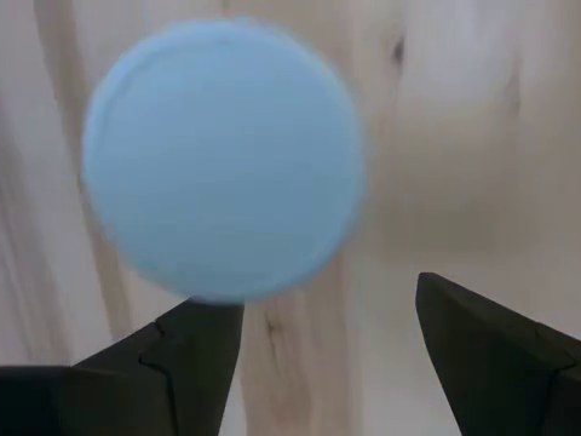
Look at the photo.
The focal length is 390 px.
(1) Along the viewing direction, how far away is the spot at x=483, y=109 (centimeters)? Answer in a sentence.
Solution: From where the picture was taken, the spot at x=483, y=109 is about 11.0 centimeters away.
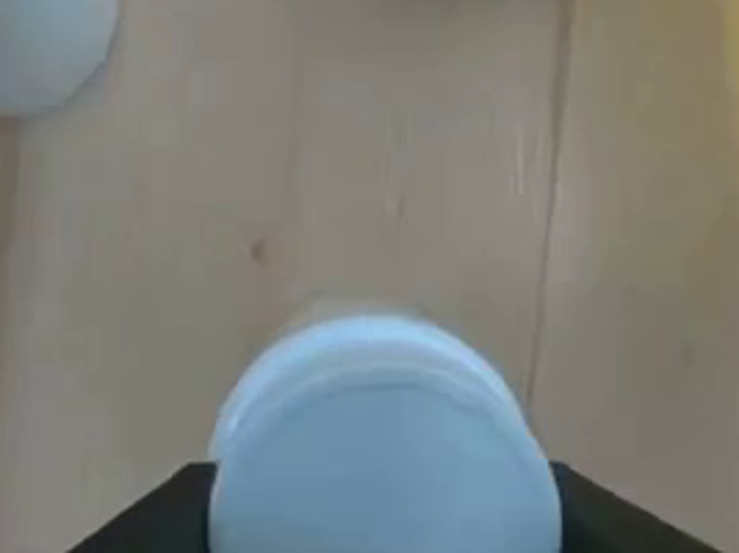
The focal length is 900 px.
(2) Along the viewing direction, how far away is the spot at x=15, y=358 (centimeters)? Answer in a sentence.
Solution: From where the picture was taken, the spot at x=15, y=358 is about 15.9 centimeters away.
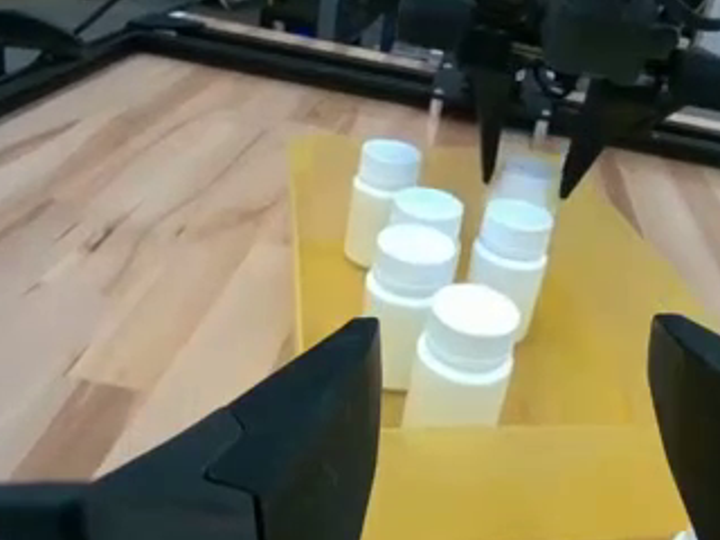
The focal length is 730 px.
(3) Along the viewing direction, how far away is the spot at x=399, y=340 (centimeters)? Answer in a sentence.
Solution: From where the picture was taken, the spot at x=399, y=340 is about 33.2 centimeters away.
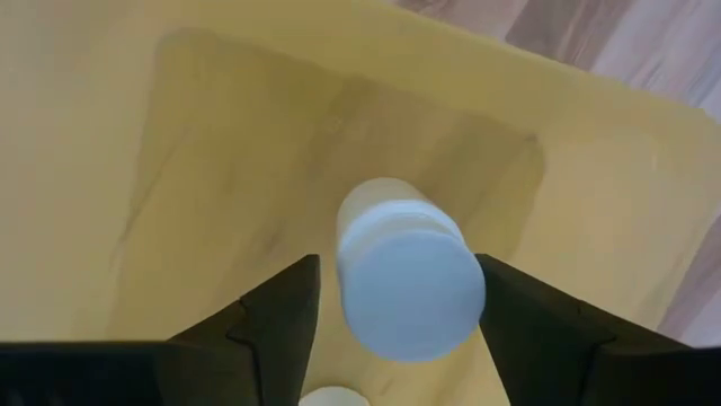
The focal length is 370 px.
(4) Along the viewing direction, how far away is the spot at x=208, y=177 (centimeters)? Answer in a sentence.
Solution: From where the picture was taken, the spot at x=208, y=177 is about 15.2 centimeters away.
